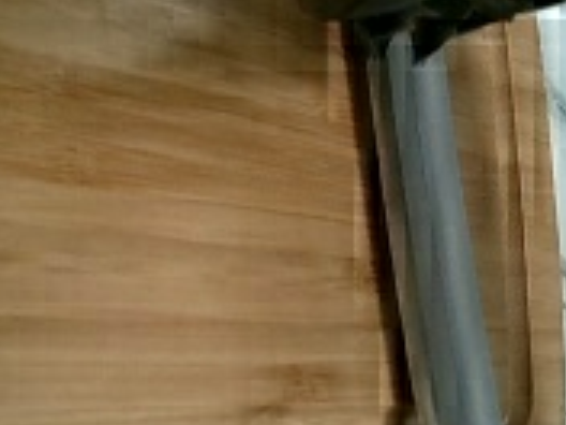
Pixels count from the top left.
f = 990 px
Q1. What's the z-distance of the handle seen at 455,371 from the camera?
A1. The handle seen at 455,371 sits 19.8 cm from the camera.

Q2. What is the depth value of the spot at 490,82?
A2. The spot at 490,82 has a depth from the camera of 25.4 cm.

Q3. The spot at 564,249 vs the spot at 442,368: is the first one nearer the camera? (yes/no)
A3. No

Q4. I'd like the distance from the camera to the spot at 374,362.
A4. The distance between the lens and the spot at 374,362 is 20.3 cm.

Q5. The spot at 49,226 — depth?
A5. The distance from the camera to the spot at 49,226 comes out to 15.5 cm.

Q6. What depth would a depth sensor at the camera report for the spot at 274,66?
A6. The z-distance from the camera to the spot at 274,66 is 19.9 cm.

